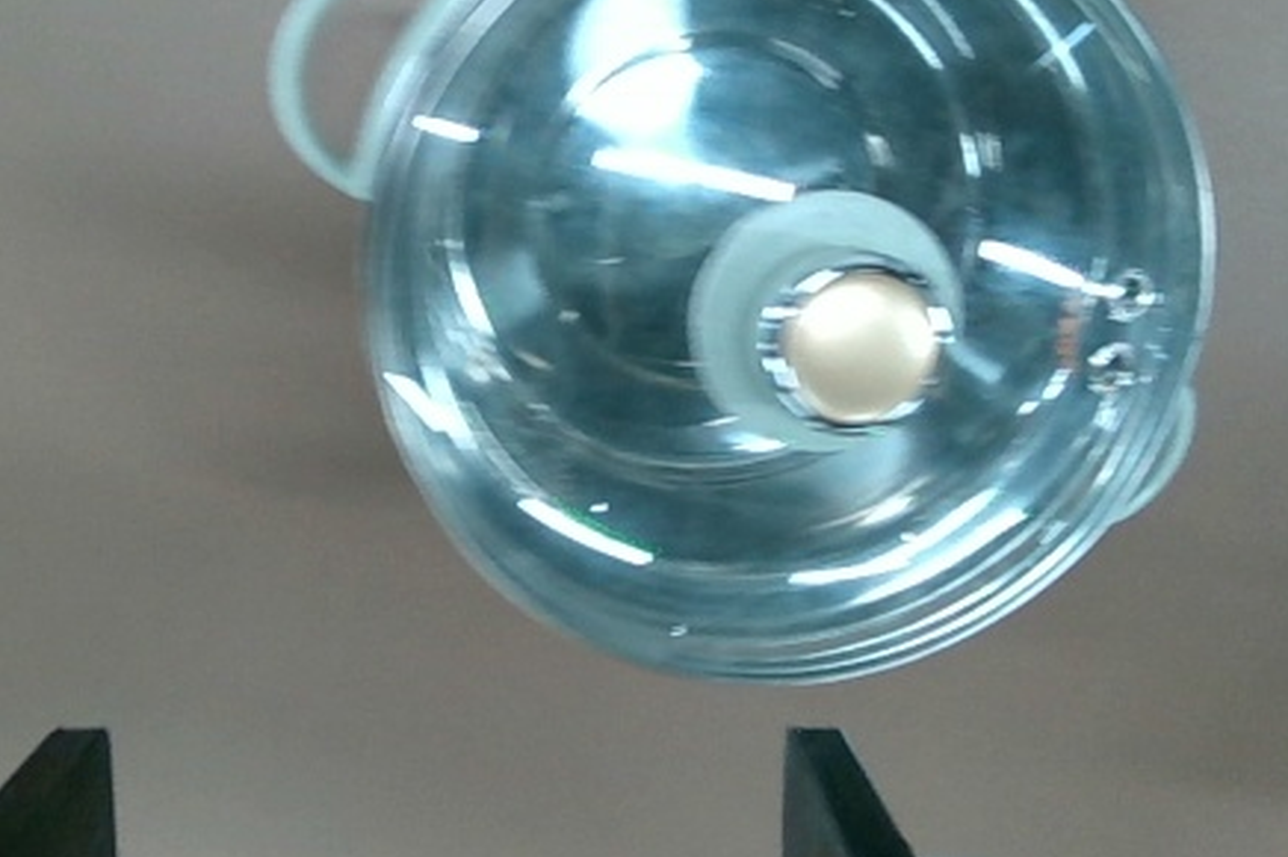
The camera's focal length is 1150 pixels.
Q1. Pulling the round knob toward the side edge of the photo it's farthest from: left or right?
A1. left

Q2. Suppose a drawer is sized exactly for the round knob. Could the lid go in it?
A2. no

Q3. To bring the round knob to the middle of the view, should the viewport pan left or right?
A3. right

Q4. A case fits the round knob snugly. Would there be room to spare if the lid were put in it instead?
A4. no

